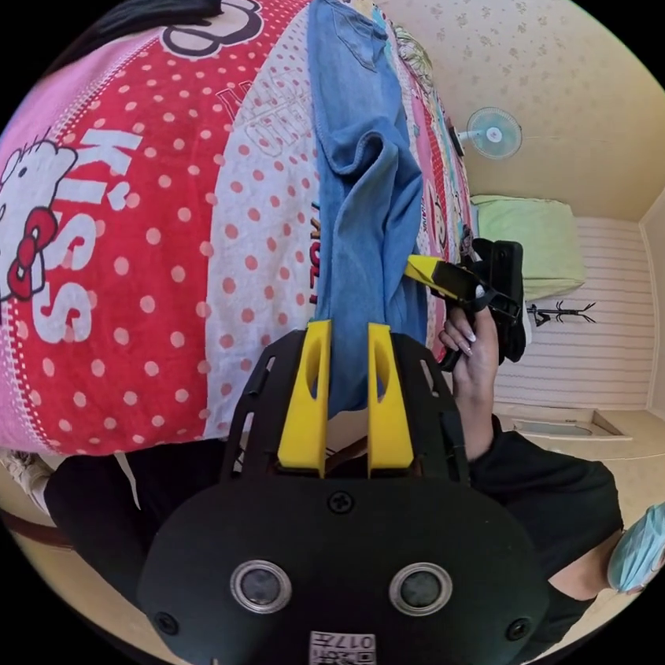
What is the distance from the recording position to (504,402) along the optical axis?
210.4 centimetres

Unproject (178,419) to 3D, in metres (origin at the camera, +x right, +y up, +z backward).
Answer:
(-0.097, -0.053, -0.114)

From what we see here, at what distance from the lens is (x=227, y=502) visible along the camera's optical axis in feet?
0.147

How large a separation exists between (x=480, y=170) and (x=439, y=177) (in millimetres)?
1559

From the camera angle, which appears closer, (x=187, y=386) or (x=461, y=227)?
(x=187, y=386)

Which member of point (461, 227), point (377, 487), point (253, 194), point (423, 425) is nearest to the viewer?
point (377, 487)

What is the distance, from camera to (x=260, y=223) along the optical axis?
137mm

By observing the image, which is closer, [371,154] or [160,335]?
[160,335]

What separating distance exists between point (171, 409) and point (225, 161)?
160 millimetres

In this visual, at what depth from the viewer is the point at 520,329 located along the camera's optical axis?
0.496 metres

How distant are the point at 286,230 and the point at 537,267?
8.452 feet

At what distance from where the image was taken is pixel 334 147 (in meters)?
0.175

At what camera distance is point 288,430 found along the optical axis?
7.1 cm

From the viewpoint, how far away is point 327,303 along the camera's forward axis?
19.4cm

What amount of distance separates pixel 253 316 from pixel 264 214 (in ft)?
0.234

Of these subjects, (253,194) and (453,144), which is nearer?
(253,194)

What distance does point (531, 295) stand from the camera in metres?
1.759

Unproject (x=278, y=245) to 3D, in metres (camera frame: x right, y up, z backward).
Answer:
(-0.039, 0.062, -0.150)

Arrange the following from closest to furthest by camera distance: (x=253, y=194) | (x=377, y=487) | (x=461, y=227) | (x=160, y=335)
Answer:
1. (x=377, y=487)
2. (x=160, y=335)
3. (x=253, y=194)
4. (x=461, y=227)

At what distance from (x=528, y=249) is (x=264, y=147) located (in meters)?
2.572

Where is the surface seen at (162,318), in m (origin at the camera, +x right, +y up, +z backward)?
(-0.088, 0.007, -0.097)

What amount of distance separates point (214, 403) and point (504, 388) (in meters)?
2.991

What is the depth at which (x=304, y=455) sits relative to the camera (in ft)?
0.211
